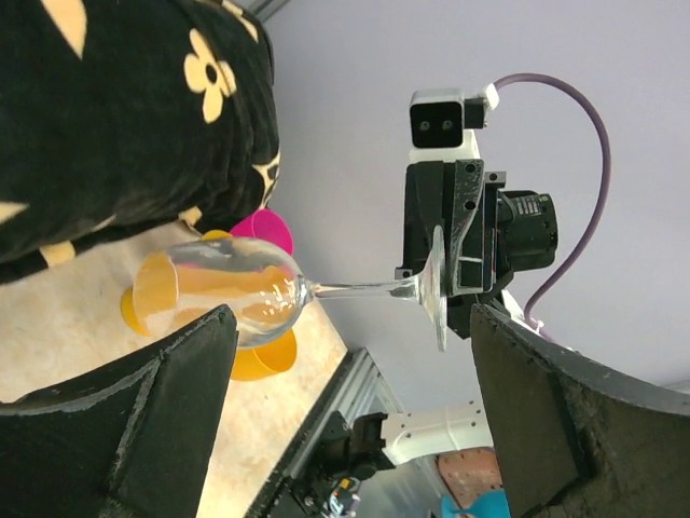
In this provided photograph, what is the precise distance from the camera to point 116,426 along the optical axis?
0.075 m

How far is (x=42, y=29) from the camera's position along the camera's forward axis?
353mm

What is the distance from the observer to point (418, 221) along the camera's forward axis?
0.335 meters

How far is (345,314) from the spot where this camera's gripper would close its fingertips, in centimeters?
85.5

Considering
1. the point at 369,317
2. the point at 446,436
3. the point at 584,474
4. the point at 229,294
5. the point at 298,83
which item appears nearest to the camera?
the point at 584,474

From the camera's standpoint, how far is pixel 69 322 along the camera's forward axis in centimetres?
48.6

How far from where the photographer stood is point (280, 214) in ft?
3.122

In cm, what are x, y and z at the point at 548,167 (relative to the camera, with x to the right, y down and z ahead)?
(34.1, -15.8, 72.3)

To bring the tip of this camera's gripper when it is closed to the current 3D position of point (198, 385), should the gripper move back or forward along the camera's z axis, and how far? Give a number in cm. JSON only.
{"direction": "back", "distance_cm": 3.7}

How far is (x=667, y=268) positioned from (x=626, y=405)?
829 millimetres

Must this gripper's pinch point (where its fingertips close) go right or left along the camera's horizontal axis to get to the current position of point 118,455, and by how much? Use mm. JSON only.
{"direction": "left", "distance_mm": 43}

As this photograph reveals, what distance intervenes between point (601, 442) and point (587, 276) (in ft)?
2.656

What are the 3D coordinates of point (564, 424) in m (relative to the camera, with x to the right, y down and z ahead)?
(0.041, 0.032, 0.081)

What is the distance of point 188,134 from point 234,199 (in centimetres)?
18.1

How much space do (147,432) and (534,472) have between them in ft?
0.279

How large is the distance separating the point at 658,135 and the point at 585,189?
127 mm

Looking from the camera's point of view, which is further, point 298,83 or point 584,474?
point 298,83

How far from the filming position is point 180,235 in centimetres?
67.8

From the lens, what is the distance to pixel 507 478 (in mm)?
112

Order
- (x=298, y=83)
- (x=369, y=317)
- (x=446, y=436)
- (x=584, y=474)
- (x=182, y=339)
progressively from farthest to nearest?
(x=369, y=317) > (x=298, y=83) > (x=446, y=436) > (x=182, y=339) > (x=584, y=474)

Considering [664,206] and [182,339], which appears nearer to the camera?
[182,339]

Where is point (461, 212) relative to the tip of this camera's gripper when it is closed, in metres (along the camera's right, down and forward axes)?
(0.078, -0.053, 0.150)

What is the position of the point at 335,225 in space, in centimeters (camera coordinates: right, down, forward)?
(-3.2, -7.5, 91.9)

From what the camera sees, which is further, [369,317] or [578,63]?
[369,317]

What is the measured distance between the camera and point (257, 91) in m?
0.635

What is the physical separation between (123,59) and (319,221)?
21.56 inches

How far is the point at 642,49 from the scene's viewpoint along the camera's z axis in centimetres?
63.0
